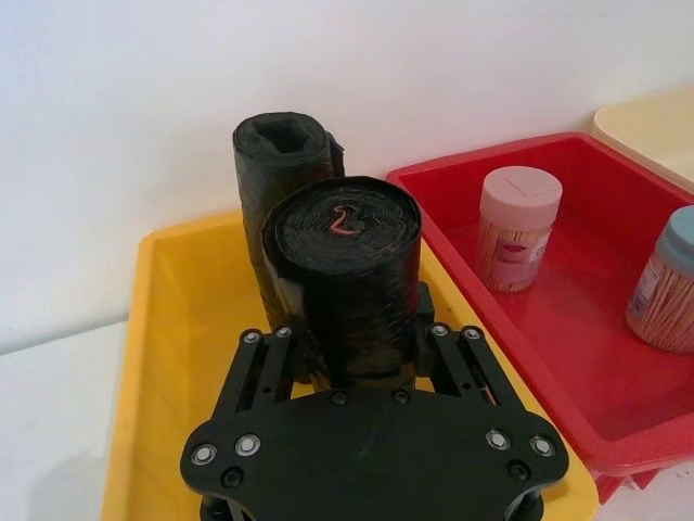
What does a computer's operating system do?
It manages the computer's hardware and lets other programs run on it.
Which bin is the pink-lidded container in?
The pink-lidded container is in the red bin.
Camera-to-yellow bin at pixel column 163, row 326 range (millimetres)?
266
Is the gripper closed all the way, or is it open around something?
It is partly open, with its fingers on either side of a black roll.
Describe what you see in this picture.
A black gripper reaches over a yellow bin that has two black plastic rolls in it. Beside it is a red bin with two containers of thin wooden sticks, one with a pink lid and one with a blue lid. A cream-coloured bin is partly visible behind the red one, and the wall at the back is white.
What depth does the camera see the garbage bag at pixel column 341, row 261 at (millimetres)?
130
